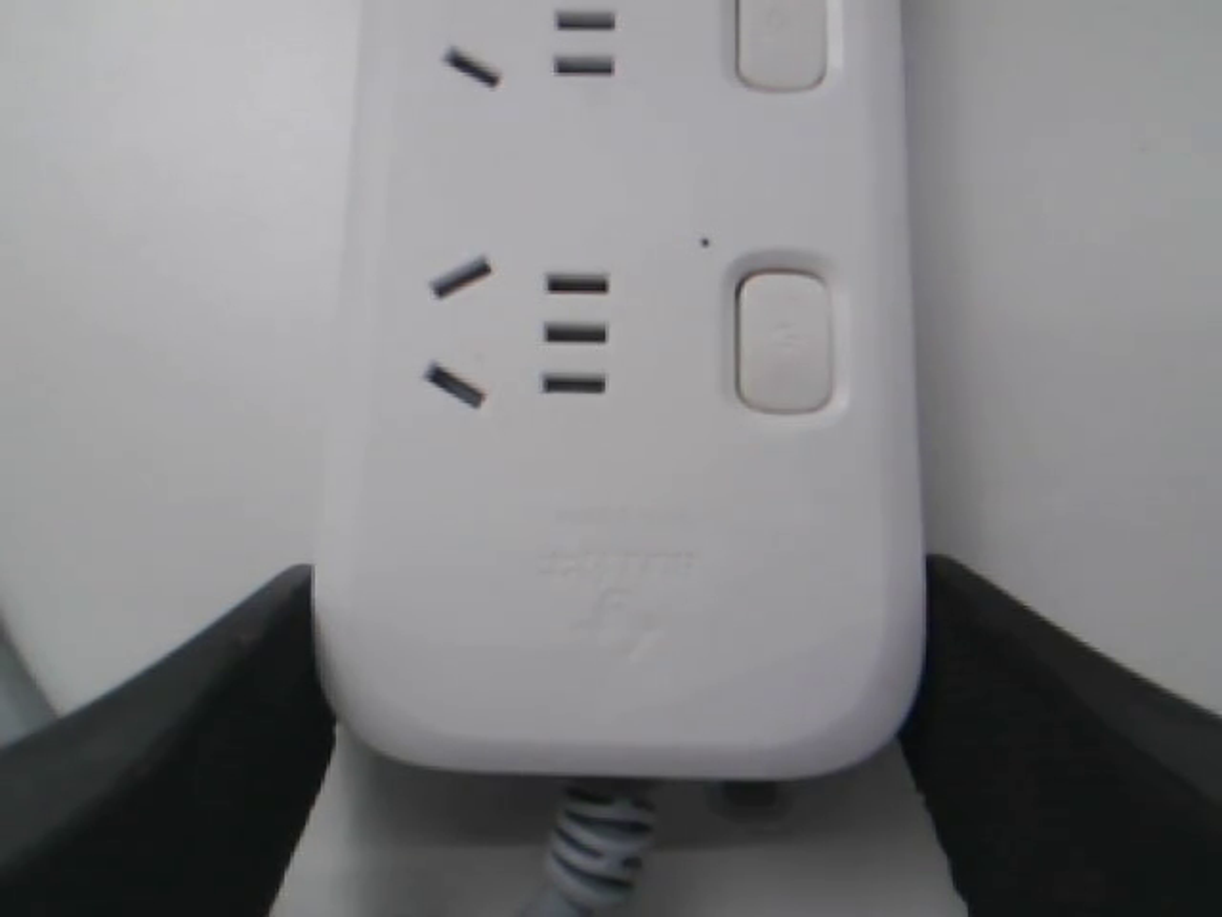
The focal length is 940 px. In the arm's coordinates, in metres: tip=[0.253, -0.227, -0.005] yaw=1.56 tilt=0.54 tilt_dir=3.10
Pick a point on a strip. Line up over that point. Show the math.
Strip: pixel (611, 478)
Where the gripper would land: (620, 666)
Gap right in the picture ≈ -0.001 m
Gap up in the picture ≈ 0.022 m
Picture right, in the arm's axes = (cos(yaw), sin(yaw)) = (cos(1.56), sin(1.56)) = (0.011, 1.000)
Picture up, in the arm's axes = (-sin(yaw), cos(yaw)) = (-1.000, 0.011)
Move = gap right × picture right + gap up × picture up = -0.001 × (0.011, 1.000) + 0.022 × (-1.000, 0.011) = (-0.022, -0.001) m
New position = tip + move = (0.253, -0.227) + (-0.022, -0.001) = (0.231, -0.228) m
Distance to move = √((-0.022)² + (-0.001)²) = 0.022 m
Lined up before the move (within 0.02 m)? 0.022 ≥ 0.02, so no
